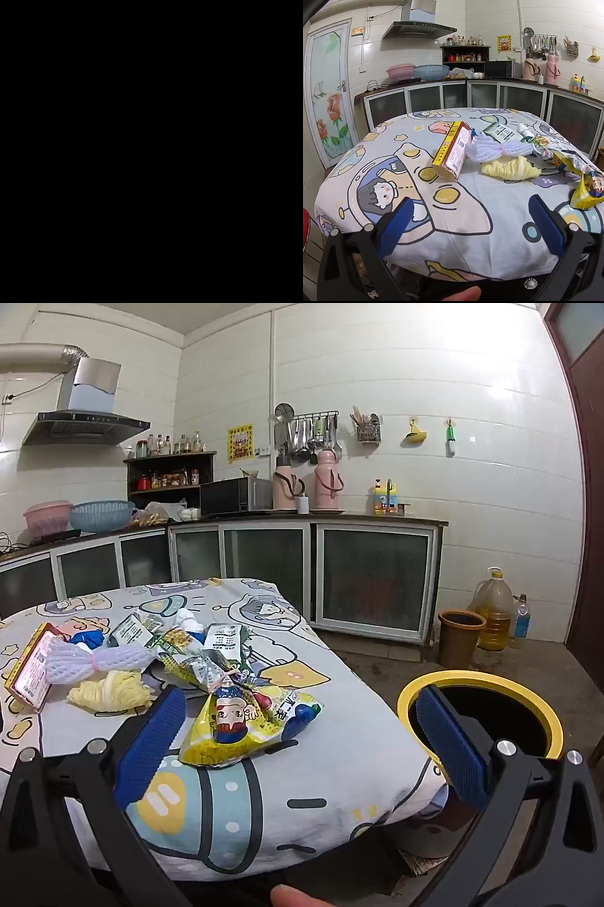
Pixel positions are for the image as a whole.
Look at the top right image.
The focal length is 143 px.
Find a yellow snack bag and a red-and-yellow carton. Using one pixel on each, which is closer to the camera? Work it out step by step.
Yellow snack bag: at (589, 189), depth ≈ 19.5 cm
Red-and-yellow carton: at (453, 150), depth ≈ 26.4 cm
Depths: 19.5 < 26.4
Closer to the camera: yellow snack bag
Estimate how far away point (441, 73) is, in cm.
159.4
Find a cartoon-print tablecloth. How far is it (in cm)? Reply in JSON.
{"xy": [475, 208], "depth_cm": 21.1}
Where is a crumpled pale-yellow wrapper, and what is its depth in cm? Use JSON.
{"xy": [511, 170], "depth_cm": 26.9}
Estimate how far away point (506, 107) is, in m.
1.59
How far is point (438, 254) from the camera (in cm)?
15.9
